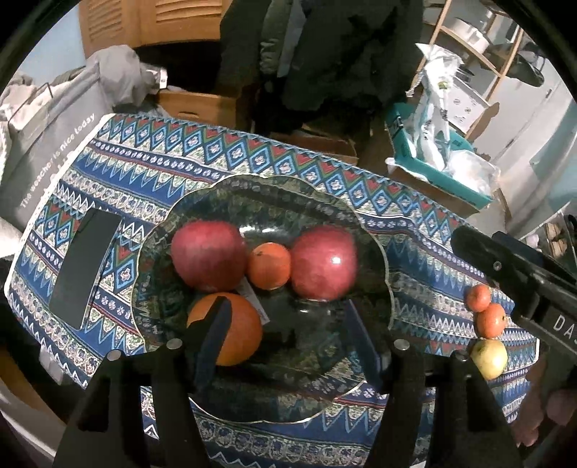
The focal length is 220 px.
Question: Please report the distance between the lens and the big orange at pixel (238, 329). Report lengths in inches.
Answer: 6.4 in.

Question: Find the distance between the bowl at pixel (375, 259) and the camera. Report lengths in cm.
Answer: 20.9 cm.

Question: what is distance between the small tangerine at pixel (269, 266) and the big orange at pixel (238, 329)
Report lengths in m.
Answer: 0.064 m.

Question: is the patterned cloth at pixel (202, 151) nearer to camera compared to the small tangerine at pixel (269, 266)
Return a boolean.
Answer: False

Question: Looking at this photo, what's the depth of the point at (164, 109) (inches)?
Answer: 24.6 in.

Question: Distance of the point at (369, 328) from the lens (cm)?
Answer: 8.2 cm.

